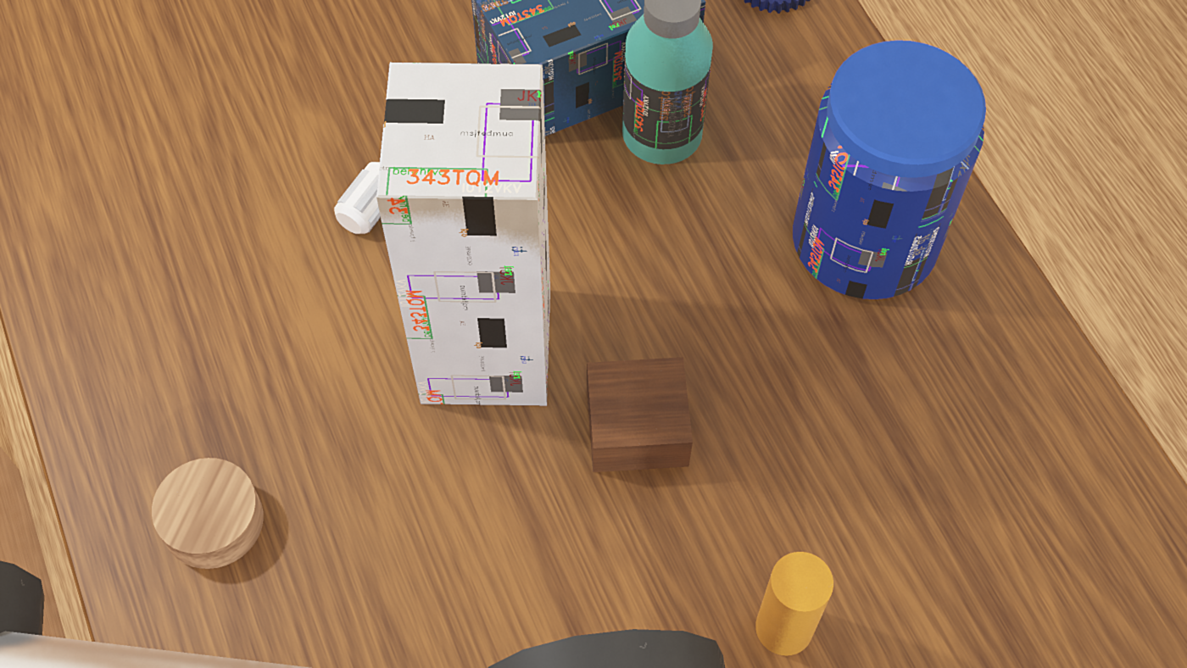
lens-to-surface at <617, 412> distance:
30 inches.
lens-to-cylinder at pixel <208, 513> distance:
29 inches.
lens-to-surface at <950, 52> distance:
80 inches.
lens-to-bottle at pixel <666, 81> distance:
32 inches.
lens-to-surface at <909, 35> distance:
81 inches.
lens-to-surface at <523, 117> distance:
26 inches.
the box at pixel <469, 228> depth estimate:
26 inches.
the block at pixel <638, 414> camera distance:
30 inches.
